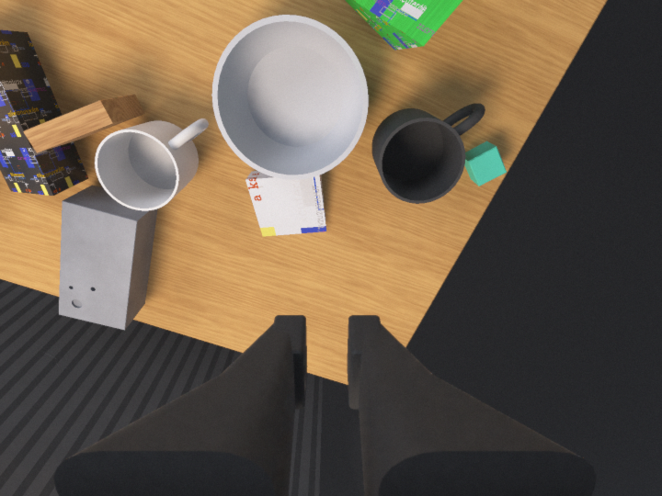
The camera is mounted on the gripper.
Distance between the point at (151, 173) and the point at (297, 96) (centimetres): 18
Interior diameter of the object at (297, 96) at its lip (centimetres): 13
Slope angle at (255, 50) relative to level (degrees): 59
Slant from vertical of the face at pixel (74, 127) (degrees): 90
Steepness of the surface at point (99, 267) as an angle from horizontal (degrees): 0
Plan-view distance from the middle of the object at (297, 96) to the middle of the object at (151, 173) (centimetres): 16
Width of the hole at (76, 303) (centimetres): 1
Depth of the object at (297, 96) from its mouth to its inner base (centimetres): 5
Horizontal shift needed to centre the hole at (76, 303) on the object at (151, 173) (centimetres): 19
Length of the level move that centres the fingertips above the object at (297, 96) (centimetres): 5
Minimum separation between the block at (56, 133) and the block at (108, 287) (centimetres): 5
